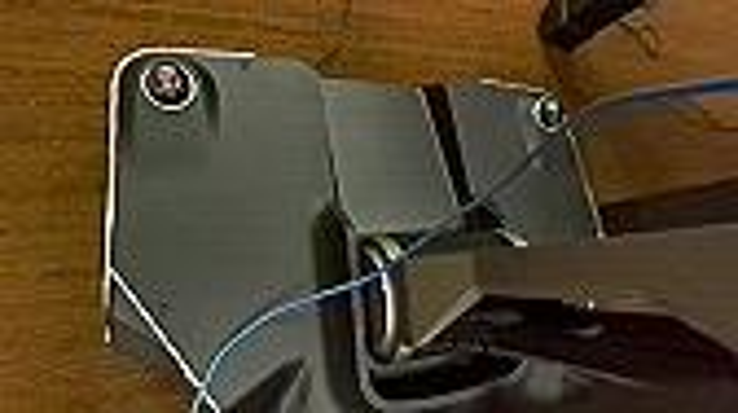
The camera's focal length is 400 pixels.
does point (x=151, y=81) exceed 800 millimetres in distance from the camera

no

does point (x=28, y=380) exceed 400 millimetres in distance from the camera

yes

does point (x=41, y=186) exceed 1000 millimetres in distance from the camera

no

